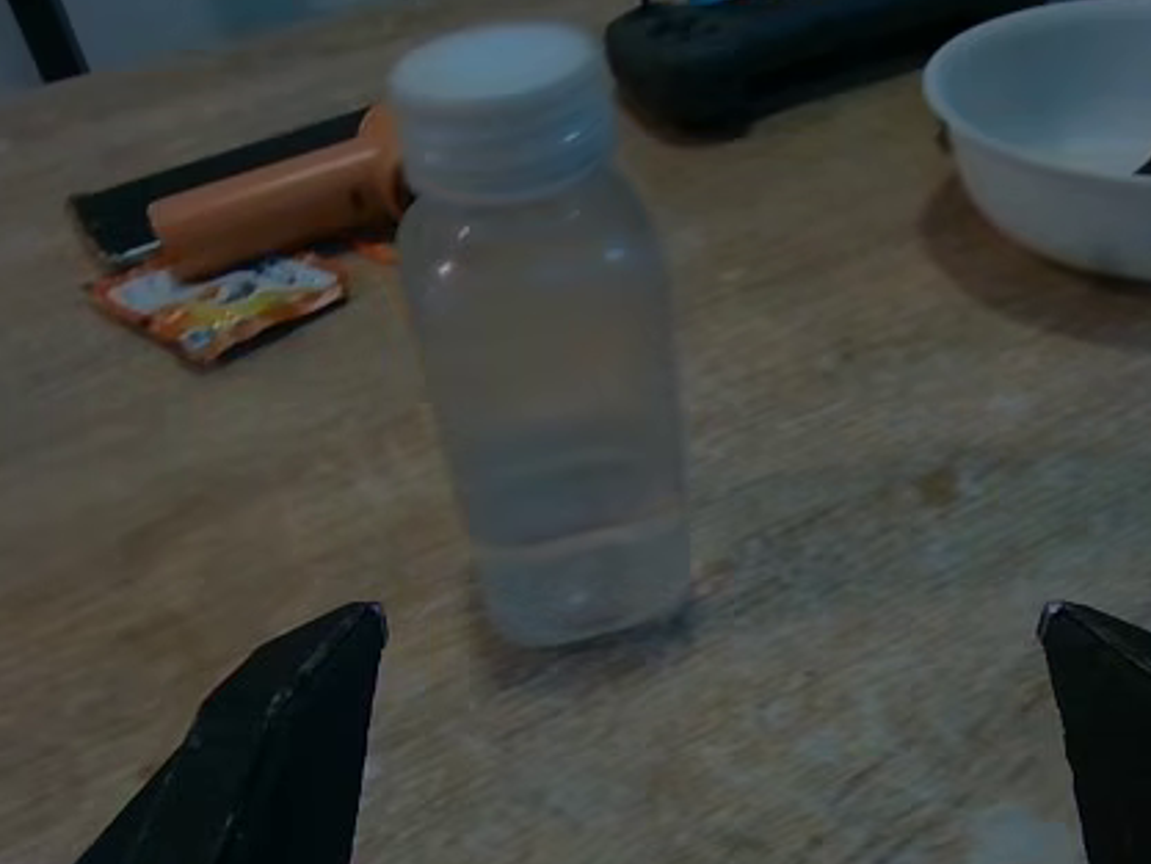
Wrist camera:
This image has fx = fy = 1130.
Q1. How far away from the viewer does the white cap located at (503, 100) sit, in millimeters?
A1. 180 mm

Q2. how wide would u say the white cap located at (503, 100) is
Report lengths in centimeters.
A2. 3.6 cm

